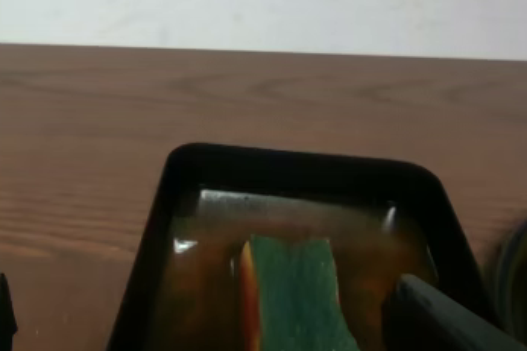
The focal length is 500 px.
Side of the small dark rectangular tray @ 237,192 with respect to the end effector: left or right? right
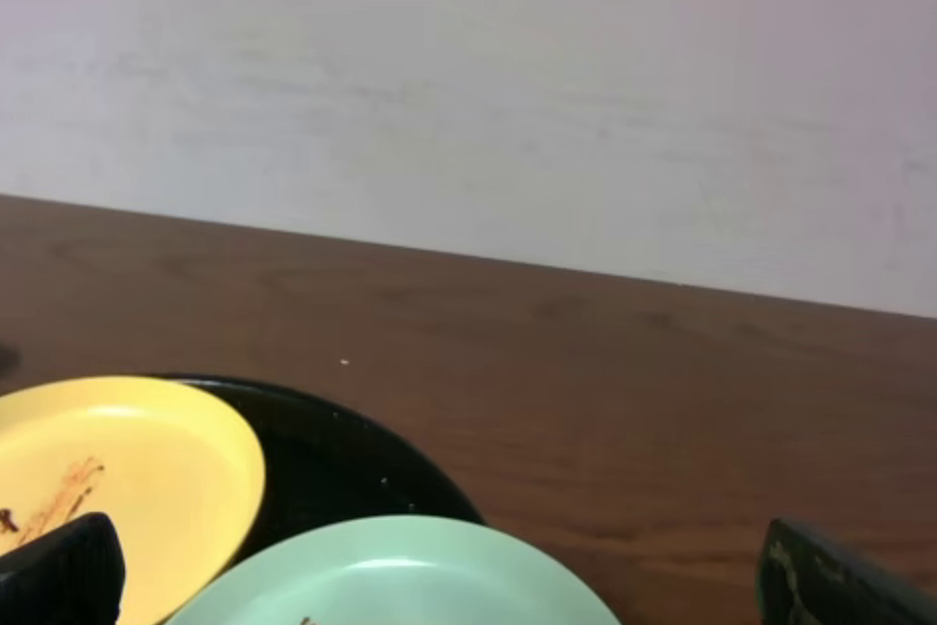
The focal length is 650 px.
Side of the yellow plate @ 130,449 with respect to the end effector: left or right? left
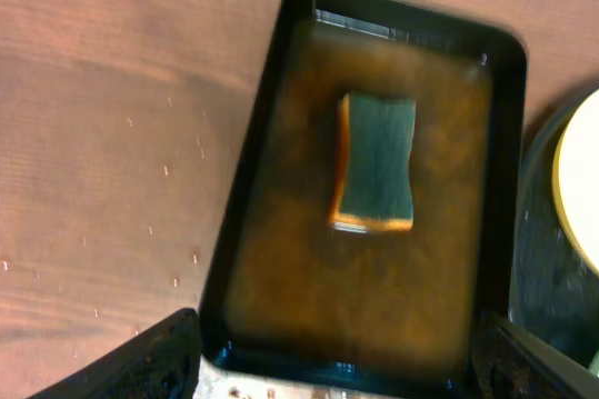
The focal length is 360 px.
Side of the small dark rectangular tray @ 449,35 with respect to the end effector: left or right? right
